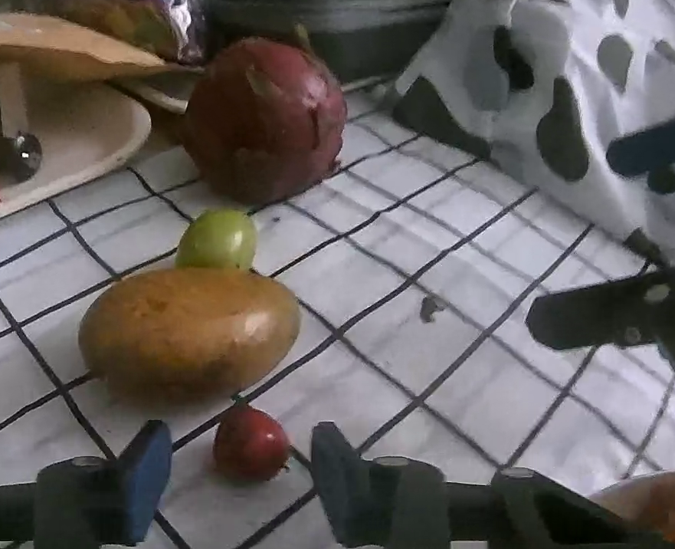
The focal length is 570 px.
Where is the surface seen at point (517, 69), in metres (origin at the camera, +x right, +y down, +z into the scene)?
(0.117, -0.128, 0.332)

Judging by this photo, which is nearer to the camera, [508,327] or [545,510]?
[545,510]

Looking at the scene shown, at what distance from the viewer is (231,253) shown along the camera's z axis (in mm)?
210

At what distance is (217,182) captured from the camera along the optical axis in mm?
255

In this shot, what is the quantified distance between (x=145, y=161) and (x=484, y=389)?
0.199 meters

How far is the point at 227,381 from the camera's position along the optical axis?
166 mm

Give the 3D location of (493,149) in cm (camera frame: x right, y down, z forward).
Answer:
(9.6, -7.6, 33.3)

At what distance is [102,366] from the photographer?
0.517ft

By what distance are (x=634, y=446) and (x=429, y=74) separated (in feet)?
0.867

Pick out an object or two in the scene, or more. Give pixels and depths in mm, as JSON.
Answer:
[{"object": "bowl", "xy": [629, 496], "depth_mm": 140}, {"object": "small red fruit", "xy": [250, 452], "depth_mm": 155}, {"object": "green fruit", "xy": [217, 241], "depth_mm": 209}, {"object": "dark red dragon fruit", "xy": [265, 129], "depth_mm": 233}, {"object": "brown mango", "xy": [188, 336], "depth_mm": 160}]

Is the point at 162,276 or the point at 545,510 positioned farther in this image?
the point at 162,276

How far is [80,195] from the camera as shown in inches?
9.87

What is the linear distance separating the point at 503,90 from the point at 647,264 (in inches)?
5.42

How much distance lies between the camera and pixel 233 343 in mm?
166

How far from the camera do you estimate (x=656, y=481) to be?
143 millimetres

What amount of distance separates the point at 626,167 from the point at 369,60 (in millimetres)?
183

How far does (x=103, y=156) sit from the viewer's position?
269 millimetres
